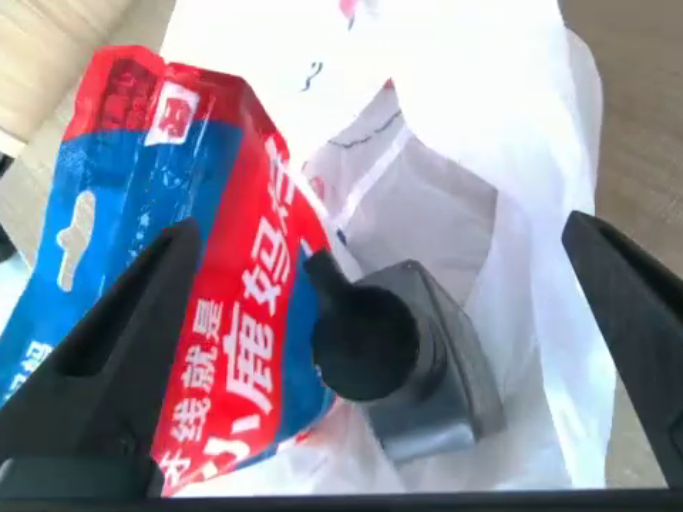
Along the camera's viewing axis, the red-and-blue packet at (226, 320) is 161mm out.
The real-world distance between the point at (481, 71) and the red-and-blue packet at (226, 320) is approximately 153mm.
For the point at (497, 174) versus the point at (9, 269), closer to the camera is the point at (497, 174).
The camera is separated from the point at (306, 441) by 234mm.
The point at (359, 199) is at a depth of 278mm.
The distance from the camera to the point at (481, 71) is 207mm.
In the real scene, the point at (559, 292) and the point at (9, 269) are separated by 1845mm, point to point.
